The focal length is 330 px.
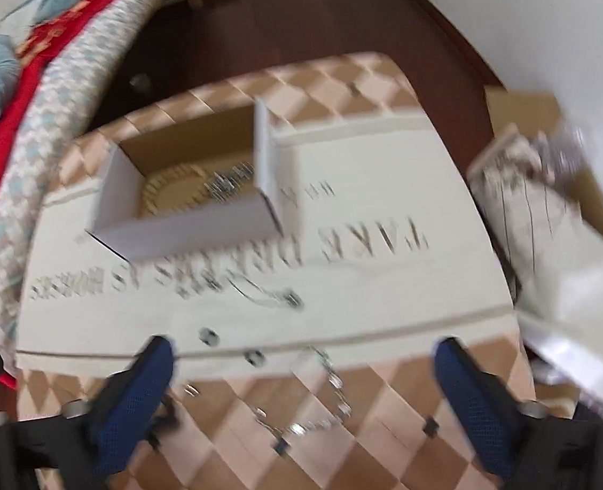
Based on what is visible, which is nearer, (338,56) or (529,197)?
(529,197)

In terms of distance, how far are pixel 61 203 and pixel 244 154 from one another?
29.7cm

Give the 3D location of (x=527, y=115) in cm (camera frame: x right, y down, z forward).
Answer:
(53.4, -30.8, 60.0)

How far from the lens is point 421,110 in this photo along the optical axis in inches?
14.22

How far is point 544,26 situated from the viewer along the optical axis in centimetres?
54.4

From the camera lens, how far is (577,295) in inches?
17.53

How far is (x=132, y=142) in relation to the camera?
0.327 m

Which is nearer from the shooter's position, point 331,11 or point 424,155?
point 424,155

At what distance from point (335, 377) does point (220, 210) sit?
16.4 cm

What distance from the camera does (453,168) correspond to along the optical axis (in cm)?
32.0

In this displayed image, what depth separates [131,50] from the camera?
151.5 centimetres

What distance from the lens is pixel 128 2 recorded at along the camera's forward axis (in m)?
0.796

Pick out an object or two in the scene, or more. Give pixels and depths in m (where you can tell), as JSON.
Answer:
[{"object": "wooden bead bracelet", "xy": [172, 188]}, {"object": "silver chain", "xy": [228, 180]}, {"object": "thin necklace", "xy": [263, 293]}, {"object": "white bag", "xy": [567, 258], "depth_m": 0.479}, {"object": "white cardboard box", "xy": [194, 226], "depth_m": 0.278}]

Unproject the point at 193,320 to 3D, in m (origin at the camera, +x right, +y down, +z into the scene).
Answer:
(-0.100, 0.070, 0.289)

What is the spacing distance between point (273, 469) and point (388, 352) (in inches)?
5.39

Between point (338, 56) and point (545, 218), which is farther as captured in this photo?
point (338, 56)

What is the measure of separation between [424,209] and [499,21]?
97.1 cm

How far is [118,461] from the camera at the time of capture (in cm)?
6.3
